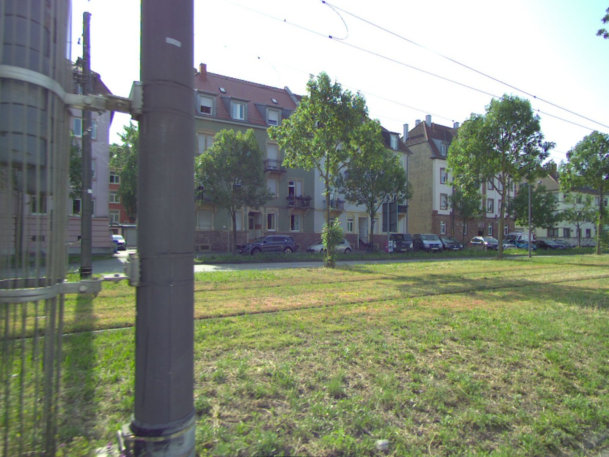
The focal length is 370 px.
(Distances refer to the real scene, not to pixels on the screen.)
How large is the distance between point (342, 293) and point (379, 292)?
86cm

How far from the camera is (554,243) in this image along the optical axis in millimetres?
46841

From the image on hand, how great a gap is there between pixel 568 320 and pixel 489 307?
1186mm

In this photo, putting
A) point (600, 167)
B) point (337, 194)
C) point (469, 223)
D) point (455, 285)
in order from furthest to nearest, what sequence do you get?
point (469, 223)
point (337, 194)
point (600, 167)
point (455, 285)

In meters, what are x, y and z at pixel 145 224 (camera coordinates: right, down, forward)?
(-0.83, -0.02, 1.93)

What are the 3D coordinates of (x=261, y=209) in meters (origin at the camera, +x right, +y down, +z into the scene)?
(-4.43, -1.87, 37.86)

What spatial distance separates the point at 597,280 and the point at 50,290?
14.0m

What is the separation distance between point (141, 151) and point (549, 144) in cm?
2605

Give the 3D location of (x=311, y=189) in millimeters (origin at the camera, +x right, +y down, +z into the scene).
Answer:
(733, -4100, 41172)

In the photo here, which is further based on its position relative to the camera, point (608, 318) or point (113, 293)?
point (113, 293)

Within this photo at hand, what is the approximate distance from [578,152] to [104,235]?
3820 centimetres

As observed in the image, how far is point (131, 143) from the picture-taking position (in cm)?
196

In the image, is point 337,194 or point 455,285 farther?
point 337,194

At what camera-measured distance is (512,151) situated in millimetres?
25678

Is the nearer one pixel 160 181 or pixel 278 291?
pixel 160 181

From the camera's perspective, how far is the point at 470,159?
77.3 ft

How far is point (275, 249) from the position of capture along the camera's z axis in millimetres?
26179

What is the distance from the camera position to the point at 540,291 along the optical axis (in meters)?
8.70

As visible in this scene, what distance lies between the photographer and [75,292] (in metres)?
7.90

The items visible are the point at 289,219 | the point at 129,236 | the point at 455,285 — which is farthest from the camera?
the point at 289,219

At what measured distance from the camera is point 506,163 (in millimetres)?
24300

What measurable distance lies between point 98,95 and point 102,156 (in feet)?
107

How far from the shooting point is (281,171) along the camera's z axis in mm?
38317
